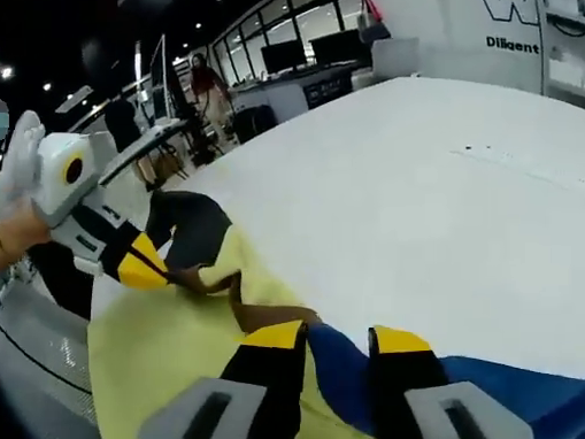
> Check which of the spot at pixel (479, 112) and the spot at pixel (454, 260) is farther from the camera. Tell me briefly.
The spot at pixel (479, 112) sits farther back.
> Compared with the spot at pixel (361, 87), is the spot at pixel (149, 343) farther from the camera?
nope
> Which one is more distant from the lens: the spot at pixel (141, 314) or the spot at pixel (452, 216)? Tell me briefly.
Farther: the spot at pixel (141, 314)
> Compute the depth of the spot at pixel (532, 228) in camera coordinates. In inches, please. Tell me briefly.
Roughly 5.6 inches.
